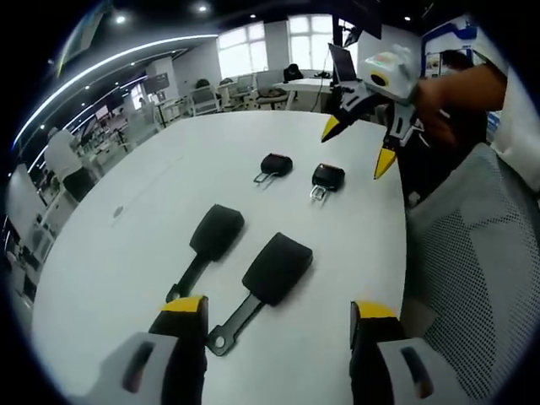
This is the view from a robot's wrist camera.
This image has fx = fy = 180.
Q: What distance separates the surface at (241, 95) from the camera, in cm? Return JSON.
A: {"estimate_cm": 307.4}
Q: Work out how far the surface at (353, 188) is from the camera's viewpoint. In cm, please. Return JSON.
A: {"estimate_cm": 28.3}
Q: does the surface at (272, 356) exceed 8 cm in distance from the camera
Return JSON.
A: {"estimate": true}
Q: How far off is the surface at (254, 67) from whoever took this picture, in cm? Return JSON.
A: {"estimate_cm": 339.5}
